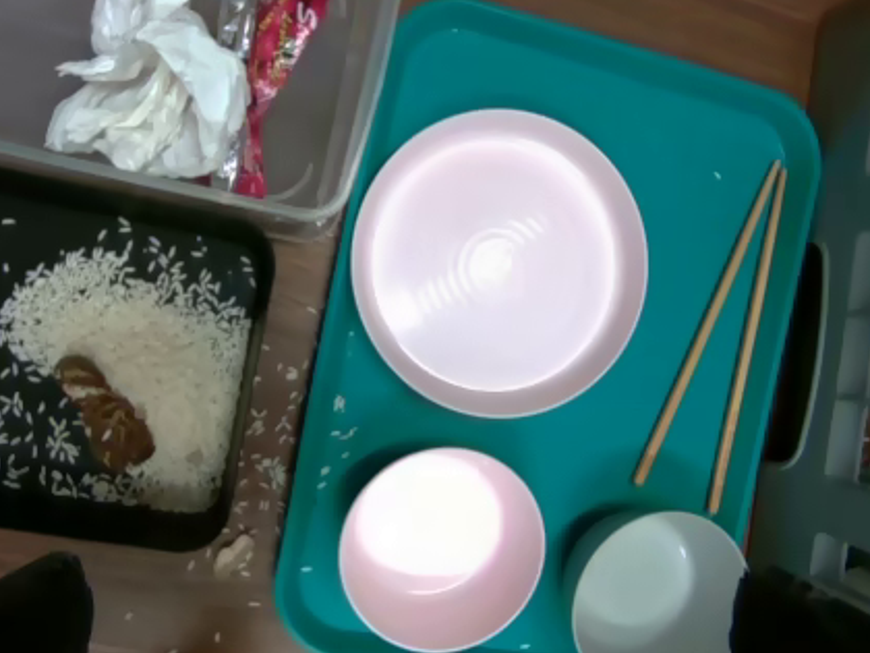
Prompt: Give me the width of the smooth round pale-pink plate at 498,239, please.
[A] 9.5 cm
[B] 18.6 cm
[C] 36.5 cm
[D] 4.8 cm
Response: [B] 18.6 cm

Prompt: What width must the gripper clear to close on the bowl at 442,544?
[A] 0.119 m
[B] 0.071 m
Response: [A] 0.119 m

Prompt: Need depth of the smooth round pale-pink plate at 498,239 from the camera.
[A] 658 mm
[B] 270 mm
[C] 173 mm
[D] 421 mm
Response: [D] 421 mm

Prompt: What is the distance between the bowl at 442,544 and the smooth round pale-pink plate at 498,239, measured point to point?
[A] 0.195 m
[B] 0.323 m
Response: [A] 0.195 m

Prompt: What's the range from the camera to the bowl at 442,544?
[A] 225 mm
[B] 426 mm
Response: [B] 426 mm

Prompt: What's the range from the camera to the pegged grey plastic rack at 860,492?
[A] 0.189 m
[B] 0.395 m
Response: [B] 0.395 m

